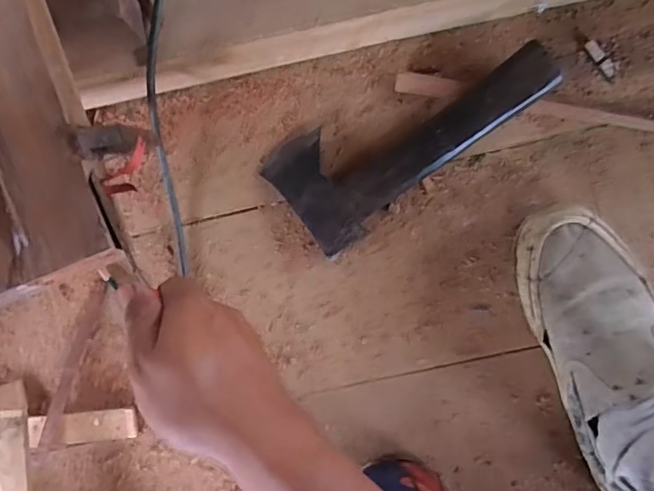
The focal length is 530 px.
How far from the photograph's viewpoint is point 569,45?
0.503 m

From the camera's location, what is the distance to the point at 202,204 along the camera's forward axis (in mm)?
520

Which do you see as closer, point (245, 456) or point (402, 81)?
point (245, 456)

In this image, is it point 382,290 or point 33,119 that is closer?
point 33,119

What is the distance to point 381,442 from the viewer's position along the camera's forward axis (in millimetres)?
510

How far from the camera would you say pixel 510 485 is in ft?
1.655

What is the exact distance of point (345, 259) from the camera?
1.695ft

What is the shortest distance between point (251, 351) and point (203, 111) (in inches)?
11.88

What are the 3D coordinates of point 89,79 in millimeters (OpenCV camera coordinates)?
(-198, -139, 442)

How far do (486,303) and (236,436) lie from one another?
32.1 cm

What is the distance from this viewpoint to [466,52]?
50.8cm

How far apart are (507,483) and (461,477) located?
0.042m

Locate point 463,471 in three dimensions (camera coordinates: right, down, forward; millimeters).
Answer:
(130, 215, 511)

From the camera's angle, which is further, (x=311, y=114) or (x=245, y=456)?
(x=311, y=114)

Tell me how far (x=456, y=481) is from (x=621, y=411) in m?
0.172

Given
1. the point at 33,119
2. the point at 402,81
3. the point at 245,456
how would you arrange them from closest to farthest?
1. the point at 245,456
2. the point at 33,119
3. the point at 402,81

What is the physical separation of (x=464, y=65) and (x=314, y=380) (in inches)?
13.07

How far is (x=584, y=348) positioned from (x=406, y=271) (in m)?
0.165

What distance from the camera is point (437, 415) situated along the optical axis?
1.657ft

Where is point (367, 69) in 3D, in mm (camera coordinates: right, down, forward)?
(39, -169, 514)

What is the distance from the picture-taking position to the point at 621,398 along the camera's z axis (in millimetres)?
420

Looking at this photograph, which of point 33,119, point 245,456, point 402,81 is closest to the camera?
point 245,456

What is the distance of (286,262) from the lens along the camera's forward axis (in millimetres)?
519
